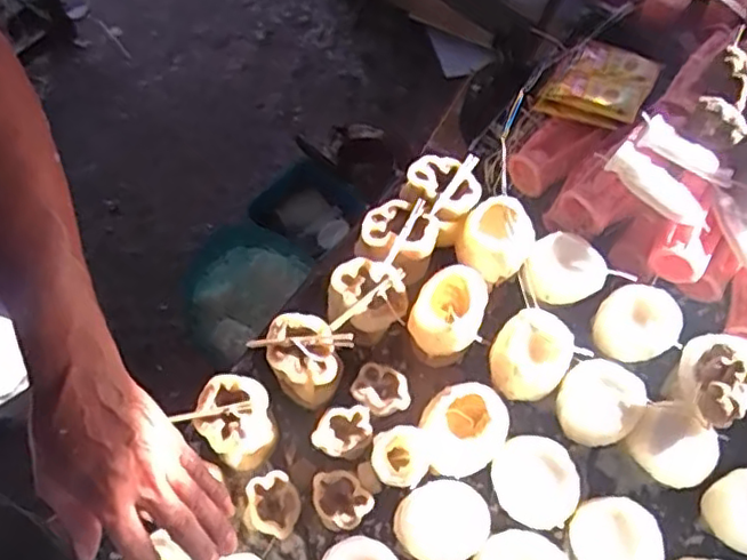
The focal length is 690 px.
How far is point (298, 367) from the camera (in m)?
0.609
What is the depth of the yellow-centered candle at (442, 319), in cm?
64.0
